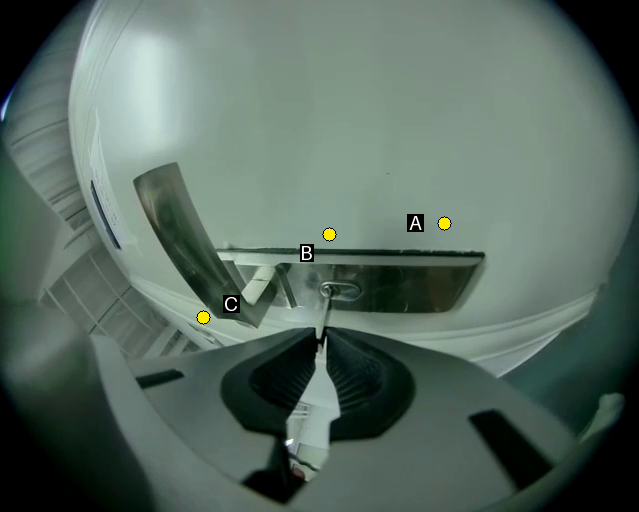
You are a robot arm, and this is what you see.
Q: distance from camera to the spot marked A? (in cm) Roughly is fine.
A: 9
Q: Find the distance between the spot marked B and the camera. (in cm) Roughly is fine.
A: 11
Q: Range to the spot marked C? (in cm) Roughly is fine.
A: 29
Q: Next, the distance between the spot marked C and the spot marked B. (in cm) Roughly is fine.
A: 37
